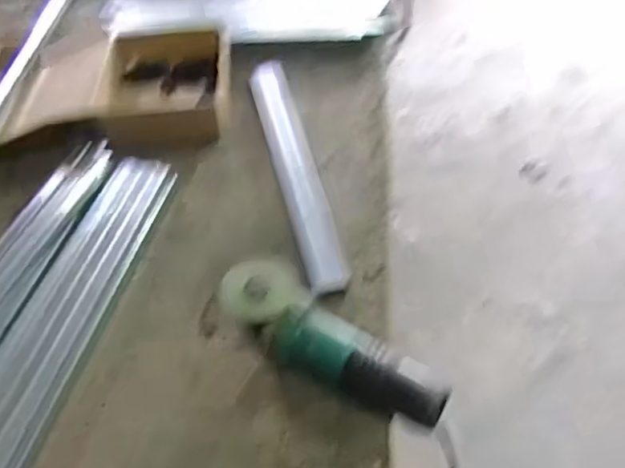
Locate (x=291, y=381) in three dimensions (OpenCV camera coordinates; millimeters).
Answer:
(-23, 163, 690)

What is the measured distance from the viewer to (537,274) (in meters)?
1.73

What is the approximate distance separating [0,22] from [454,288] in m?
1.28

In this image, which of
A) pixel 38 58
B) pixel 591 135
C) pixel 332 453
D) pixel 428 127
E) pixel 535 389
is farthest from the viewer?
pixel 428 127

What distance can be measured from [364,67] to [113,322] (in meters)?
0.67

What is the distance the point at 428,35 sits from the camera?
2651 millimetres

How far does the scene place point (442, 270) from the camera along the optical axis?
1.75 meters

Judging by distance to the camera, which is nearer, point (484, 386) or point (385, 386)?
point (385, 386)

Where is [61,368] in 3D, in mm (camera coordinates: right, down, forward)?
(-296, 158, 741)

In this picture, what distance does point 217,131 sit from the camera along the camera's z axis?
3.358 ft

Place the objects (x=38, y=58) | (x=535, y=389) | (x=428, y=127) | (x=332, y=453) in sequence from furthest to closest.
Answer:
(x=428, y=127), (x=535, y=389), (x=38, y=58), (x=332, y=453)

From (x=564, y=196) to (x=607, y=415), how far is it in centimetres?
61.8

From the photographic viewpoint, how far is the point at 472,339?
65.39 inches

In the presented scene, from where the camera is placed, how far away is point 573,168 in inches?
74.82

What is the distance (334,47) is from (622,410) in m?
1.08

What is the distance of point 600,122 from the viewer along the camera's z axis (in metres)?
2.07

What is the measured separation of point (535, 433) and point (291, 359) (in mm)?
1046

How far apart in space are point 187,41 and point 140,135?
0.28 m

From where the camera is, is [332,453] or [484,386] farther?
[484,386]

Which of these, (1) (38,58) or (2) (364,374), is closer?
(2) (364,374)

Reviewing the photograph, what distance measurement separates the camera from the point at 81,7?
1.34 metres

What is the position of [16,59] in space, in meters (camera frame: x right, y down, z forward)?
(-0.558, -0.329, 1.184)

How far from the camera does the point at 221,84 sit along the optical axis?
108.2 cm
